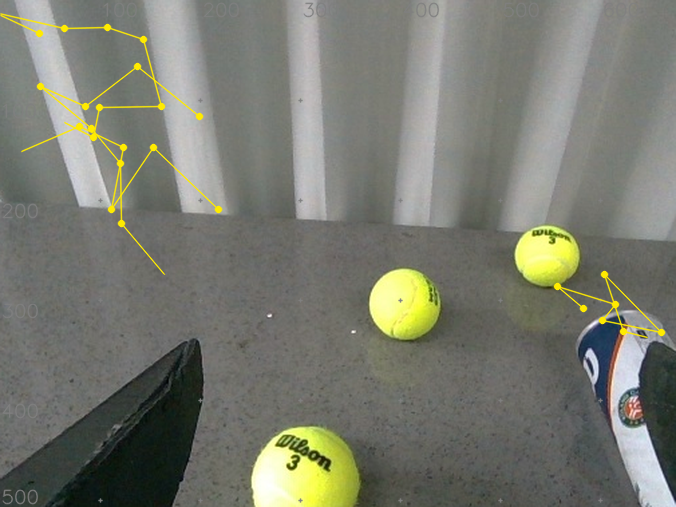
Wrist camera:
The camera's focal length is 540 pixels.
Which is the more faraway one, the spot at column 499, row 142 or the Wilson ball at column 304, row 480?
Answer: spot at column 499, row 142
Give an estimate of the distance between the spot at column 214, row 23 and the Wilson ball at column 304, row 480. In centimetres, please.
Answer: 50.0
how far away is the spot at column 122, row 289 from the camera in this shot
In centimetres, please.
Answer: 57.8
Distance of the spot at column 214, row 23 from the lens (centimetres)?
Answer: 60.4
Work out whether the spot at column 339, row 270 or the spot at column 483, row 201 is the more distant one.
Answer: spot at column 483, row 201
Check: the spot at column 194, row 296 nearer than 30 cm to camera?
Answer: No
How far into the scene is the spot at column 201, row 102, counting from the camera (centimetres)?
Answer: 64.6
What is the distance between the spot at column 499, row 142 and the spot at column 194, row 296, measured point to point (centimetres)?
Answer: 41.1
